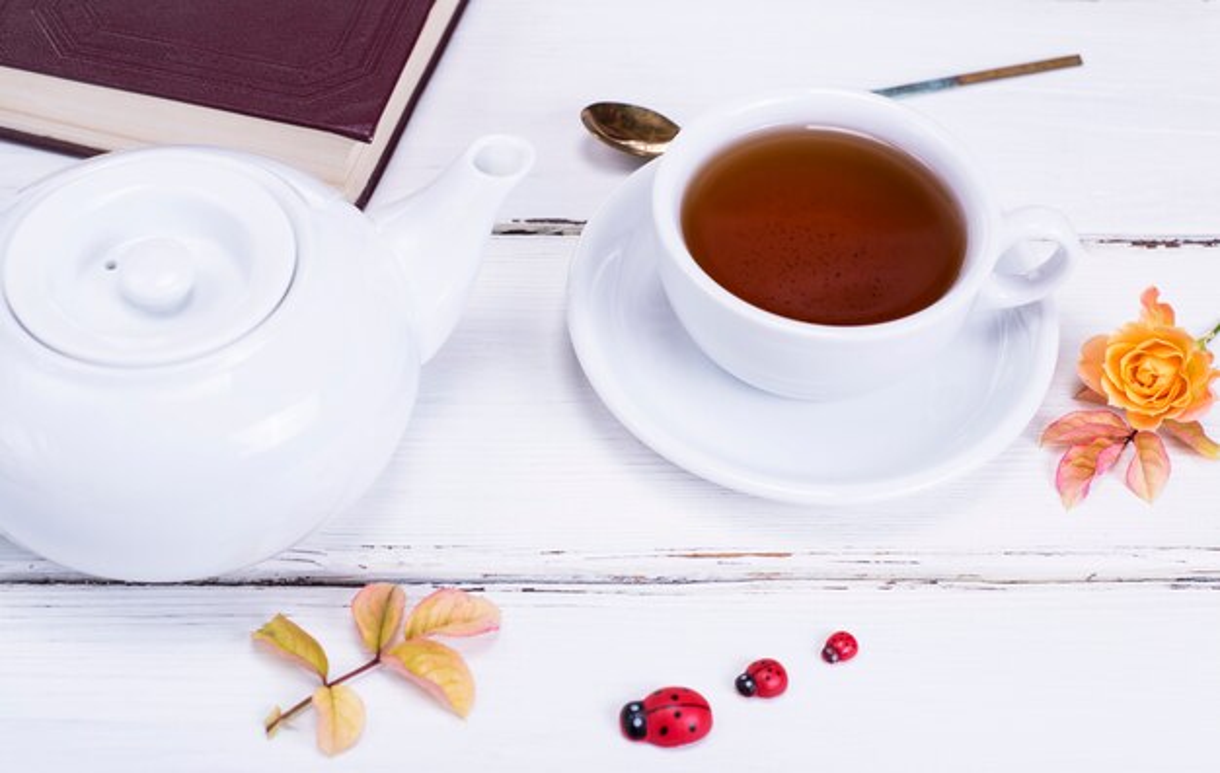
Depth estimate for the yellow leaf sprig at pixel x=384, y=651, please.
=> 535mm from the camera.
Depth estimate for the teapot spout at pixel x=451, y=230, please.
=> 545mm from the camera.
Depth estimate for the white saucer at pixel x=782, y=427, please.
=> 571mm from the camera.
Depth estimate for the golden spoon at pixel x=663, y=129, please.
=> 660mm from the camera.
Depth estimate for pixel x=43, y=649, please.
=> 538mm from the camera.
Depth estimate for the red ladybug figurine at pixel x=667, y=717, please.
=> 521mm from the camera.
